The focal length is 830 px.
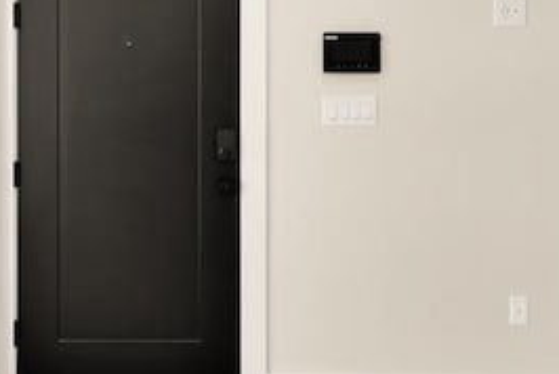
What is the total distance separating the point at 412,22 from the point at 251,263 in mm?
1202

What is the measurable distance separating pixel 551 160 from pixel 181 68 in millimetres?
1571

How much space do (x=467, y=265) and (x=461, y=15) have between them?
103 cm

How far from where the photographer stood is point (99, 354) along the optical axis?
3.42m

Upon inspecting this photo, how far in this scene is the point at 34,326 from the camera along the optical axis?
132 inches

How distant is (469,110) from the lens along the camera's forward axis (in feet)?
11.7

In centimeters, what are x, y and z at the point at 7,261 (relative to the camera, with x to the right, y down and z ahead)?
(-112, 31, 330)

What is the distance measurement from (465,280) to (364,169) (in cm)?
62

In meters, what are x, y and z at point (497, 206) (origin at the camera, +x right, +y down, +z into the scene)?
(0.88, 0.07, 3.62)

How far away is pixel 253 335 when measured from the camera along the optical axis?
349 cm

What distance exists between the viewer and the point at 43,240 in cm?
335

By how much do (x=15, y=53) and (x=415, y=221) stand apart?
1.79m

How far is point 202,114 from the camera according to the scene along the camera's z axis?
3.43 meters

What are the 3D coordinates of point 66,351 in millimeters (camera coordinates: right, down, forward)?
(-889, 691, 3402)

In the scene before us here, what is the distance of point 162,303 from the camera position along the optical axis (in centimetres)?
345

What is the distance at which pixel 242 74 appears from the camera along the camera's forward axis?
11.2ft

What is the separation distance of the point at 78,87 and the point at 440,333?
1.81 m

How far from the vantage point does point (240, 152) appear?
345 centimetres
